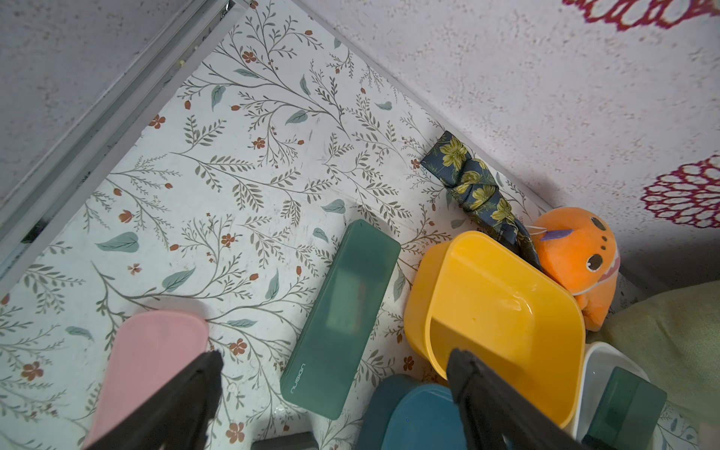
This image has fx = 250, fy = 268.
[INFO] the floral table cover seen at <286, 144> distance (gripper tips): 26.7 cm
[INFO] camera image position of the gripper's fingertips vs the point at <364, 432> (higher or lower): higher
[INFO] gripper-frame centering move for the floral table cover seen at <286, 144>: 7.0 cm to the left / 2.8 cm up
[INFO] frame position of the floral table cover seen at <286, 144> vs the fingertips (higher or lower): higher
